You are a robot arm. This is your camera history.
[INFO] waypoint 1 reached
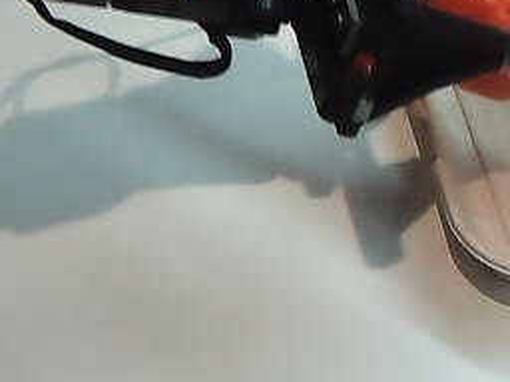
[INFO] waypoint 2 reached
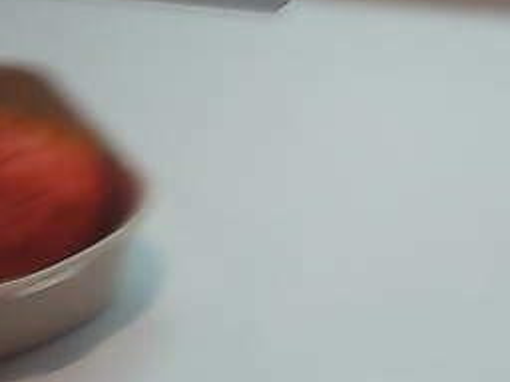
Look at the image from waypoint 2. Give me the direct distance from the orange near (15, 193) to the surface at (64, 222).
Roughly 2.3cm.
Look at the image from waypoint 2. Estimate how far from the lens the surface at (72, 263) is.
The depth is 35.7cm.
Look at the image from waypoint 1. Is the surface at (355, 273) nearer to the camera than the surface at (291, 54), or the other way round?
I'd say the surface at (355, 273).
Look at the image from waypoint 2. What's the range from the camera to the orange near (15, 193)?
Somewhere near 37.8cm.
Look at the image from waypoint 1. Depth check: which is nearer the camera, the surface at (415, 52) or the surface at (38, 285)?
The surface at (415, 52) is nearer the lens.
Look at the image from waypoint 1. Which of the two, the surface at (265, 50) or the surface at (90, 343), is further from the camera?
The surface at (265, 50).
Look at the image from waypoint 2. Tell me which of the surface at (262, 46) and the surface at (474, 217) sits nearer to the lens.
The surface at (474, 217), I think.
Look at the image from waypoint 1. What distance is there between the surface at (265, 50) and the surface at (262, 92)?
Estimated: 3.2cm.
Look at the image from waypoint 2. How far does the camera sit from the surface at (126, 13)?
Somewhere near 66.6cm.
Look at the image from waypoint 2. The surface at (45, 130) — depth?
It's about 40.2cm away.
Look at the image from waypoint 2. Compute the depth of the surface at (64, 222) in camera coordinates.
38.9cm, roughly.
